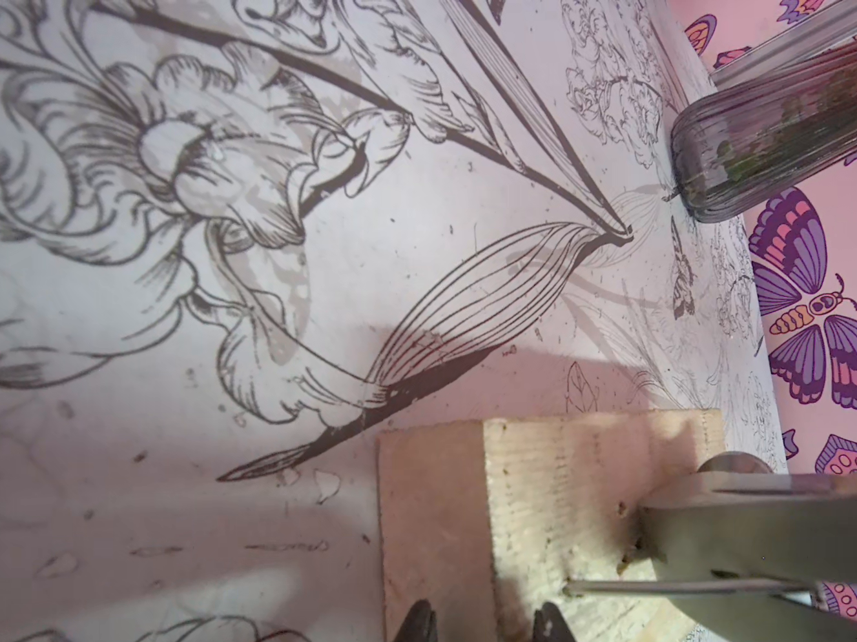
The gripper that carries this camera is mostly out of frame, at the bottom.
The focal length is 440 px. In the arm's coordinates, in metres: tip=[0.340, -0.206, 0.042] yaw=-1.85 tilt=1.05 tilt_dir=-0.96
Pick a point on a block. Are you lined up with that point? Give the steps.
Block: at (557, 470)
Spot straight below the gripper: (487, 624)
Gap right in the picture ≈ 0.020 m
Gap up in the picture ≈ 0.033 m
Picture right, in the arm's axes = (cos(yaw), sin(yaw)) = (cos(-1.85), sin(-1.85)) = (-0.276, -0.961)
Picture up, in the arm's axes = (-sin(yaw), cos(yaw)) = (0.961, -0.276)
Move = gap right × picture right + gap up × picture up = 0.020 × (-0.276, -0.961) + 0.033 × (0.961, -0.276) = (0.026, -0.028) m
New position = tip + move = (0.340, -0.206) + (0.026, -0.028) = (0.366, -0.234) m
Distance to move = √(0.026² + (-0.028)²) = 0.038 m
Lined up (within 0.02 m)? 0.038 ≥ 0.02, so no
